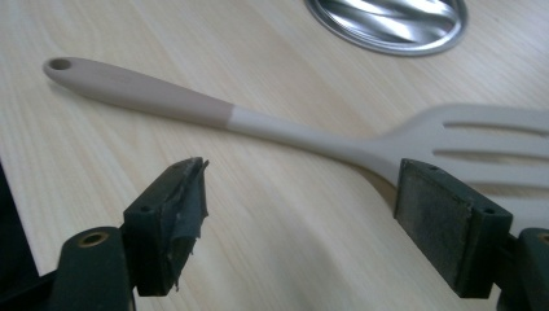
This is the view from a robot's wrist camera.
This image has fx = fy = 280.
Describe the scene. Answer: A beige slotted spatula lies across a light wood-grain surface, with its head running off the right edge. A shiny, round metal object is partly visible at the top. Two dark gripper jaws reach in from the bottom.
Tell me the distance from the viewpoint to the spot at pixel [258, 145]. A rough figure will do. Write numbers in words. Answer: seventeen centimetres
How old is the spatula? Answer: Can't tell from the photo.
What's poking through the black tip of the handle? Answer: The handle's tip isn't black; it's beige, with an empty hole.
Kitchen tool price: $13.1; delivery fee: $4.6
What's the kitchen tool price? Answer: $13.1
